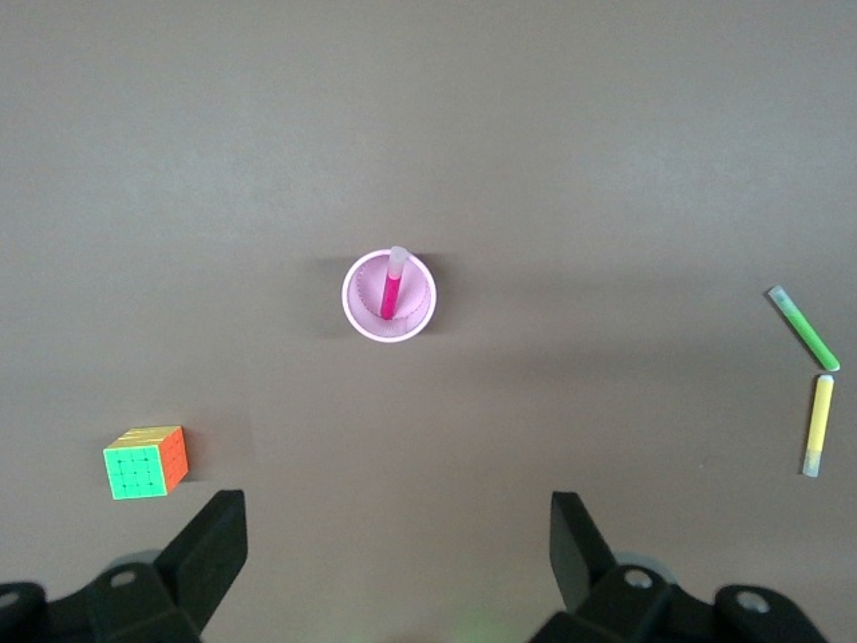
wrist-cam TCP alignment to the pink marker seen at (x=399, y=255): Left 2.1 cm / up 10.1 cm
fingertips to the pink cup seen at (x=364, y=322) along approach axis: 38.0 cm
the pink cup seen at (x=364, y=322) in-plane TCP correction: Left 6.0 cm / up 3.4 cm
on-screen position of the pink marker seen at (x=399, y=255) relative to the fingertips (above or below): Above
